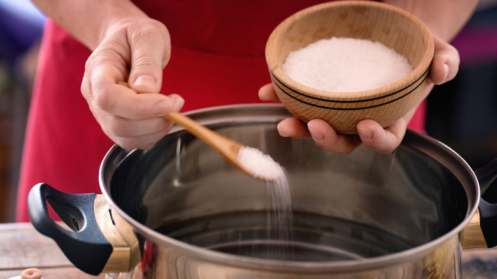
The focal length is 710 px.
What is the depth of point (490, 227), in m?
0.481
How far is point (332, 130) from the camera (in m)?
0.517
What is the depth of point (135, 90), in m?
0.491
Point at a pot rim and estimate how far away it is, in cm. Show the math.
Pixel: (310, 264)
Edge pixels: (119, 213), (476, 206)
Span in the image = √((476 - 119)² + (213 - 206)²) = 357 px
Real span ≈ 20.4 cm
Depth = focal length × real span / span in the image = 710 × 20.4 / 357 = 40.6 cm
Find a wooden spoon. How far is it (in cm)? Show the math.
Pixel: (222, 145)
Edge pixels: (118, 81), (277, 177)
Span in the image = √((277 - 118)² + (177 - 81)²) = 186 px
Real span ≈ 13.8 cm
Depth = focal length × real span / span in the image = 710 × 13.8 / 186 = 52.7 cm
